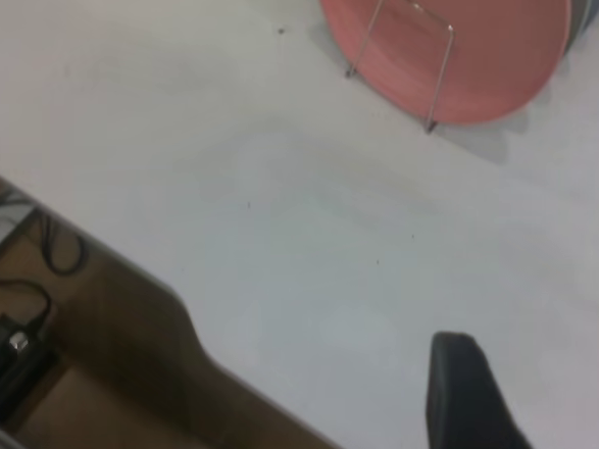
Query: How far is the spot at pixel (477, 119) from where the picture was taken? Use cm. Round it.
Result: 48 cm.
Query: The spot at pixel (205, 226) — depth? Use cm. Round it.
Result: It's 46 cm away.
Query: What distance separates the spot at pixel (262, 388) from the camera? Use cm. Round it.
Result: Looks like 41 cm.
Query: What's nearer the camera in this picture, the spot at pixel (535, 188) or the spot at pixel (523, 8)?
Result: the spot at pixel (523, 8)
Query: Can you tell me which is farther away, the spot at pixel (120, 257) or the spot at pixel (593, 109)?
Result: Farther: the spot at pixel (593, 109)
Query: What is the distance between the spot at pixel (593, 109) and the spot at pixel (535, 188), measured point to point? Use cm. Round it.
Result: The distance is about 10 cm.
